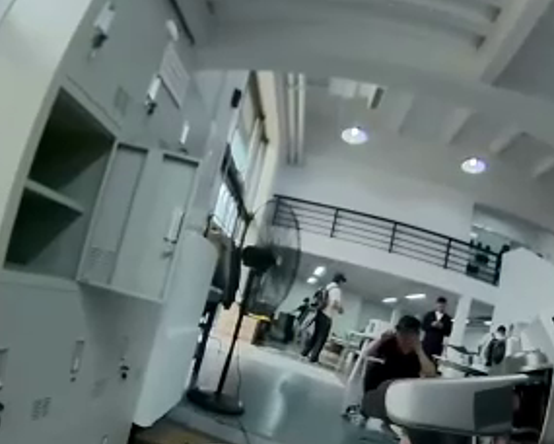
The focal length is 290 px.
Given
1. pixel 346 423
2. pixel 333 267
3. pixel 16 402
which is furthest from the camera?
pixel 333 267

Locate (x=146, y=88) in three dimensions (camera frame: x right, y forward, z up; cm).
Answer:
(-37.5, 86.4, 43.8)

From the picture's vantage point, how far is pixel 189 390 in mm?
1684

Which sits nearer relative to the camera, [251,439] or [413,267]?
[251,439]

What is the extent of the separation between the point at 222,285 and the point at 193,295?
115.4cm

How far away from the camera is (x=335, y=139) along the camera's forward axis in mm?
6975

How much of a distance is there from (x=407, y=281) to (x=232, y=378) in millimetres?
5289

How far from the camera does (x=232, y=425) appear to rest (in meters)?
1.440

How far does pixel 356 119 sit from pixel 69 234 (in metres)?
6.506

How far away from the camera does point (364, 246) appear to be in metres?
6.730

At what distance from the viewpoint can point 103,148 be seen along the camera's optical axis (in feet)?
2.528

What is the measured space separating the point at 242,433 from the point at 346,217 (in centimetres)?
592.7

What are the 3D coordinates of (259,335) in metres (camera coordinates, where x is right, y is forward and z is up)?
(-0.229, 4.823, -1.914)

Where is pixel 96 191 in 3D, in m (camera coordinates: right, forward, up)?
(-0.491, 0.732, 0.108)

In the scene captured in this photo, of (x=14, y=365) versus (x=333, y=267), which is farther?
(x=333, y=267)

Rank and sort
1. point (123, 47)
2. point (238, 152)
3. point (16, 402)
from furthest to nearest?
point (238, 152)
point (123, 47)
point (16, 402)

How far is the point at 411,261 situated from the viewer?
263.99 inches

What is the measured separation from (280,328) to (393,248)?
323.0cm

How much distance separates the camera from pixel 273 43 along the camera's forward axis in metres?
2.073

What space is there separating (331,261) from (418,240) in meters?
2.082

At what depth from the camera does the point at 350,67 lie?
1.998m

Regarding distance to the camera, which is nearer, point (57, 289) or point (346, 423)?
point (57, 289)

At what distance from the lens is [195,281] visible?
1467 millimetres
